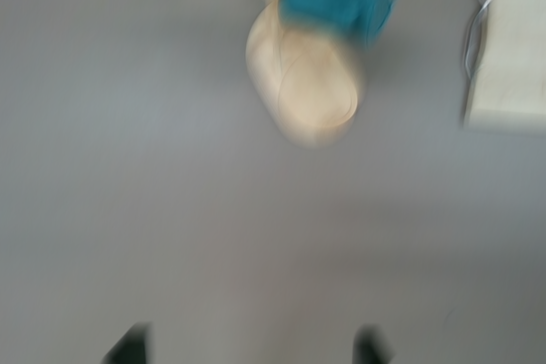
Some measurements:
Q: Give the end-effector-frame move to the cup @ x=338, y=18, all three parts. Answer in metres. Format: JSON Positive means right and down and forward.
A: {"right_m": 0.068, "down_m": -0.232, "forward_m": 0.172}
